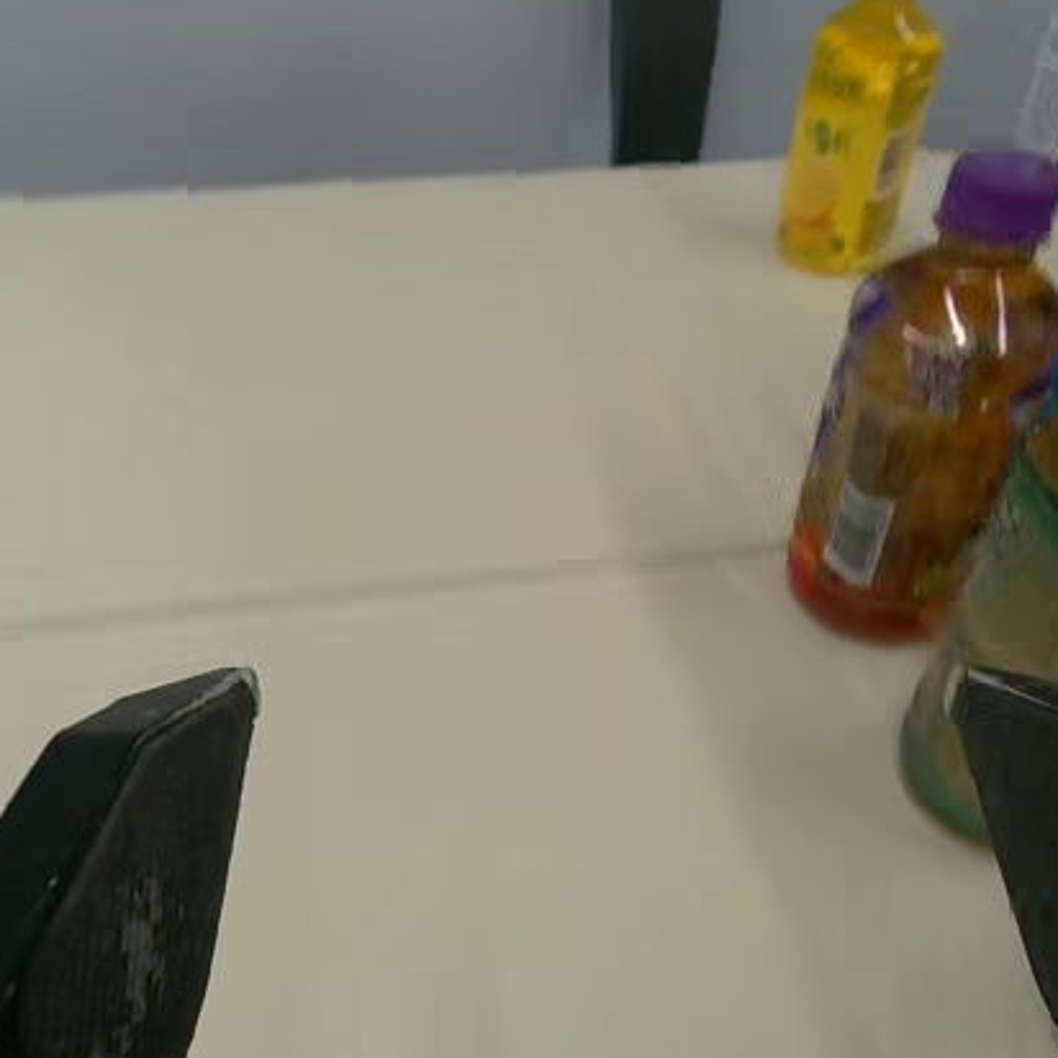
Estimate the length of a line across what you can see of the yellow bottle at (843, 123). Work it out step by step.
Actual size ≈ 6.2 cm
Edges: (799, 112), (918, 142)
Apparent size = √((918 − 799)² + (142 − 112)²) = 123 px
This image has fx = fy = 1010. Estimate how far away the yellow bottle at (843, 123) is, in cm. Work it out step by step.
Distance = focal length × actual size ÷ apparent size = 1010 × 6.2 ÷ 123 = 50.9 cm
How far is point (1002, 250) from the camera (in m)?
0.262
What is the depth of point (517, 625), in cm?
35.1
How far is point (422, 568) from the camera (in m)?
0.373
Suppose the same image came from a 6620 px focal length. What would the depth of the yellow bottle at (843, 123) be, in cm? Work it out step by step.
Distance = focal length × actual size ÷ apparent size = 6620 × 6.2 ÷ 123 = 333.7 cm
